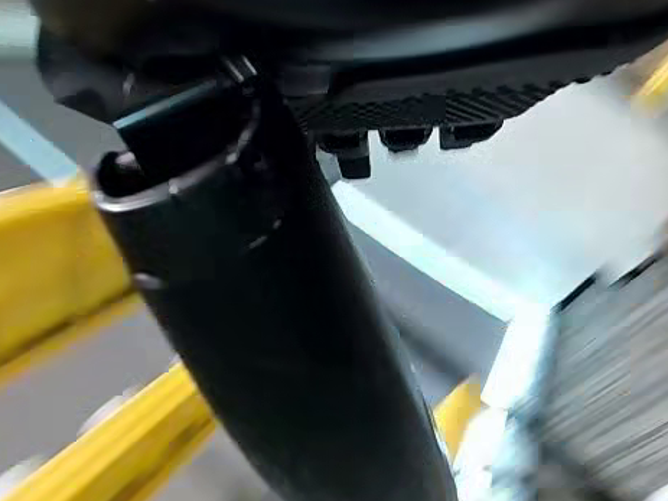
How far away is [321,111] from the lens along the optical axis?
0.219ft

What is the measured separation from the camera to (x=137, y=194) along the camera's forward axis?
54 mm

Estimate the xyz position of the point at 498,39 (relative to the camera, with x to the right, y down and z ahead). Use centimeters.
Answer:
(2.0, -2.5, 5.1)

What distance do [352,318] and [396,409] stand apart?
0.016m

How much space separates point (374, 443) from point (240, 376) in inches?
0.89

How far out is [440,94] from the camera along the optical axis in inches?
2.51

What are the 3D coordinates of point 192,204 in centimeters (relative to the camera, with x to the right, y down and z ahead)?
(-1.7, -0.6, 5.3)

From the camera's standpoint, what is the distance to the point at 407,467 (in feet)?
0.223

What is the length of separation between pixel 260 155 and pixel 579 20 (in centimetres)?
4.1

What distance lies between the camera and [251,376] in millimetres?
62

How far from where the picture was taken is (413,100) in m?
0.066

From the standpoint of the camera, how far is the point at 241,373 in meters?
0.062

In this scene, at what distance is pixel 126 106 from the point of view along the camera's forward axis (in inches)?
2.15

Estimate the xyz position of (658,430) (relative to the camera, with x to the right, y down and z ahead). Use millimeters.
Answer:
(802, 445, 1043)

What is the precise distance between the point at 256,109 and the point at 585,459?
1512 millimetres

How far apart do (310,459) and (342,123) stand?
0.054 metres

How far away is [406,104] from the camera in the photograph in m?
0.068

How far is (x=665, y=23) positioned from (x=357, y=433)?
6.8 cm
